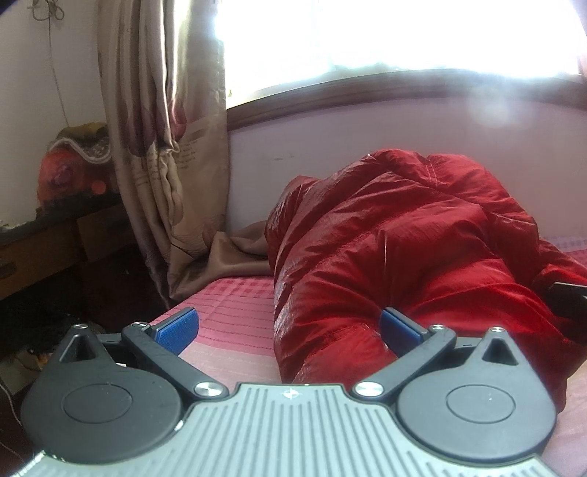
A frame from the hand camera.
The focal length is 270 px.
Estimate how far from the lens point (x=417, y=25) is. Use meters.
0.483m
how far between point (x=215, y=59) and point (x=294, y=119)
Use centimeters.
31.7cm
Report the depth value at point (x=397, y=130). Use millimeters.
535mm
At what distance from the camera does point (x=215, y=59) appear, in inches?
25.3in
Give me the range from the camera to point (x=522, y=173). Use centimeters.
41.9cm
